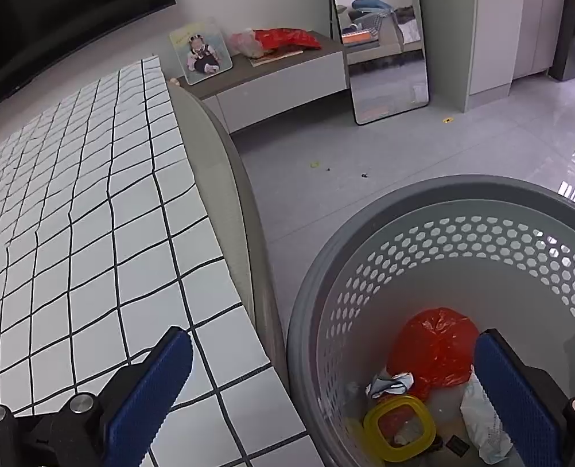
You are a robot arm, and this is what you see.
How much is the distance from the spot at column 349, row 229 to the spot at column 401, row 65 in inches?
58.5 in.
Where in the image can you see a low cabinet?
column 276, row 84
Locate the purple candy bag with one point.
Can't see any purple candy bag.
Locate the grey perforated basket with one point.
column 477, row 198
How far does the red plastic bag at pixel column 434, row 345 lie from the point of view of this shot in inches?
13.1 in.
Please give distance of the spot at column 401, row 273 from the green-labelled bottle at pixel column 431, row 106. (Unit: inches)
Not in the image.
